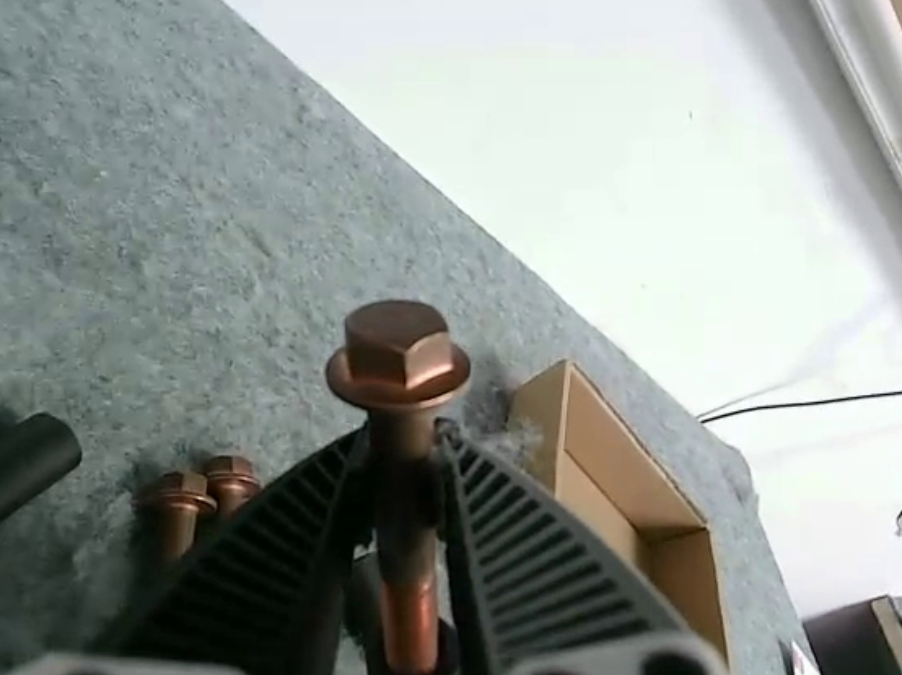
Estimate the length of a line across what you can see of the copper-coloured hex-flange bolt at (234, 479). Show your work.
Real span: about 1.4 cm
Edges: (209, 493), (252, 471)
Apparent span = sqrt((252 - 209)^2 + (493 - 471)^2) = 48 px
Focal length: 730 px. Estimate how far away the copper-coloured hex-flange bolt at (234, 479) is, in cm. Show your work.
Depth = focal length * real span / apparent span = 730 * 1.4 / 48 = 21.3 cm
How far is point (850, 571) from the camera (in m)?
0.992
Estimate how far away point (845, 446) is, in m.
0.762
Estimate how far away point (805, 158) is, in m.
0.488
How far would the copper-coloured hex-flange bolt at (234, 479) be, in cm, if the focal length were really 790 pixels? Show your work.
Depth = focal length * real span / apparent span = 790 * 1.4 / 48 = 23.0 cm
